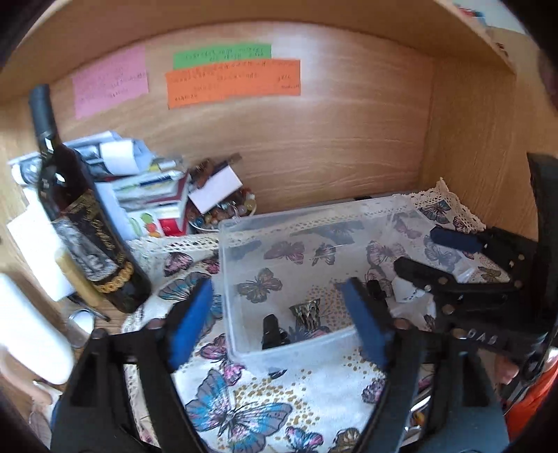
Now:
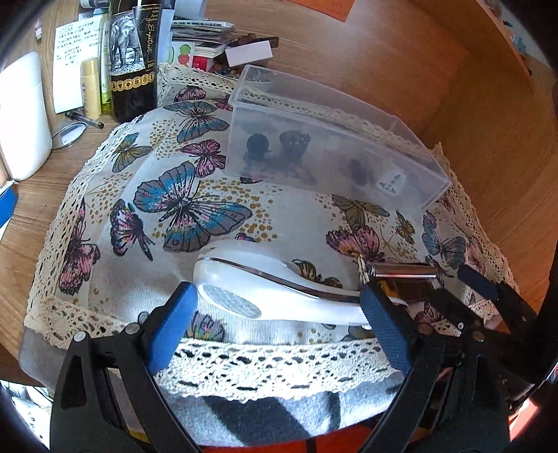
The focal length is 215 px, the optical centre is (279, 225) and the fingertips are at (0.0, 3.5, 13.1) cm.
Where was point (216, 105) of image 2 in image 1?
[208, 271]
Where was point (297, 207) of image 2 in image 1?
[329, 383]
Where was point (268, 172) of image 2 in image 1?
[291, 355]
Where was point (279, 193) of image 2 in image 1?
[309, 377]
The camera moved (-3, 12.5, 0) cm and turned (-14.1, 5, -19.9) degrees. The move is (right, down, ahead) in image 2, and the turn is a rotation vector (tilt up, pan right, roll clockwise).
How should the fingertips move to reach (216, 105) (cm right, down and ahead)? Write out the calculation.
In image 1: (208, 271)
Lens distortion: too large to triangulate
Depth by eye: about 25.6 cm
Right of the camera: about -8.8 cm
Down from the camera: about -16.6 cm
From the fingertips = (right, down, depth) - fingertips = (-8.8, -16.6, 25.6) - (0.0, 3.5, 13.1) = (-8.8, -20.1, 12.5) cm
Between the fingers? no
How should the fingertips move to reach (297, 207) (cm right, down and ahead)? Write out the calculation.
In image 1: (329, 383)
Lens distortion: too large to triangulate
Depth by eye: about 19.0 cm
Right of the camera = (x - centre x) * depth / focal length = (297 - 279) * 19.0 / 215 = 1.6 cm
Down from the camera = (y - centre y) * depth / focal length = (207 - 225) * 19.0 / 215 = -1.6 cm
From the fingertips = (right, down, depth) - fingertips = (1.6, -1.6, 19.0) - (0.0, 3.5, 13.1) = (1.6, -5.1, 5.9) cm
Between the fingers? no
